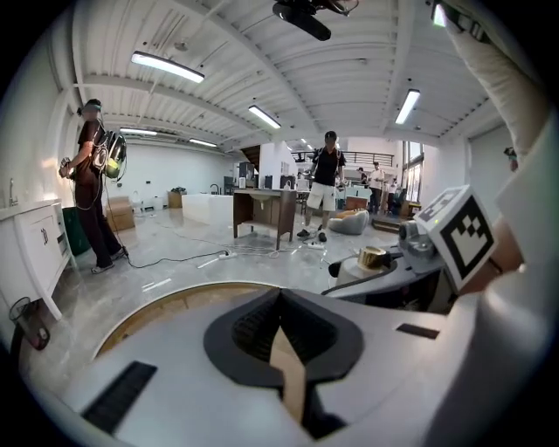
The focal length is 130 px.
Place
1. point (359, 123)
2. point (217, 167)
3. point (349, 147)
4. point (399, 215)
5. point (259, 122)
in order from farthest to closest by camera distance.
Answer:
point (349, 147), point (217, 167), point (399, 215), point (259, 122), point (359, 123)

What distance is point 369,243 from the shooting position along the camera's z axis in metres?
2.149

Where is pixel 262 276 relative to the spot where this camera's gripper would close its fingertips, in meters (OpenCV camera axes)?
(-0.157, 0.442, 1.090)

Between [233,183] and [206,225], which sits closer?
[206,225]

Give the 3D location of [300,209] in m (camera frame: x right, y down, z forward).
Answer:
(0.871, -0.610, 5.203)

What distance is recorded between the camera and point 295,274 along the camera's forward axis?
126.2 centimetres

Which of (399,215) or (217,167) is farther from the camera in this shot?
(217,167)

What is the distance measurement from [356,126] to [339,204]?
265.6cm

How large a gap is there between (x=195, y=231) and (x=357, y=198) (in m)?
4.228

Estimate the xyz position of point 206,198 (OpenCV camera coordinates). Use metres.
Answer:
(-1.512, -0.545, 2.564)

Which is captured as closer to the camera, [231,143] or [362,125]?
[362,125]

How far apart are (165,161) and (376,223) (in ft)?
25.746

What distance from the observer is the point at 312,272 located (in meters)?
1.300

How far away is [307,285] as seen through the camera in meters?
1.119

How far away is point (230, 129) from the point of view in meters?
4.163

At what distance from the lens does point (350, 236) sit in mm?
2529

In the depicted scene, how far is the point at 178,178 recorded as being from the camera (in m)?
4.652

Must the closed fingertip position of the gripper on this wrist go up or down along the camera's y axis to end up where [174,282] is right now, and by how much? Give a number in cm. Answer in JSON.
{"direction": "down", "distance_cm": 45.8}

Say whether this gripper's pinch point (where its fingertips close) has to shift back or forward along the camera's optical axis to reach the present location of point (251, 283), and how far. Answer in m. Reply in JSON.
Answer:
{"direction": "forward", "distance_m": 0.315}

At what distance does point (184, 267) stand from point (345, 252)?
6.694 feet

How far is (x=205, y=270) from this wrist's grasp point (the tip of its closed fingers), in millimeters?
1350

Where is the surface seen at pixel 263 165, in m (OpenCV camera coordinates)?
(-0.636, -2.526, 5.348)

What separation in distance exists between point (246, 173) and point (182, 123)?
338.0 centimetres

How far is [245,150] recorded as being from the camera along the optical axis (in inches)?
235.23

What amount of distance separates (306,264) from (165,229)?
2.741 metres

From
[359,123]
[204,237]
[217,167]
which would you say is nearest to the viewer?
[204,237]

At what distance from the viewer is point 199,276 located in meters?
1.076
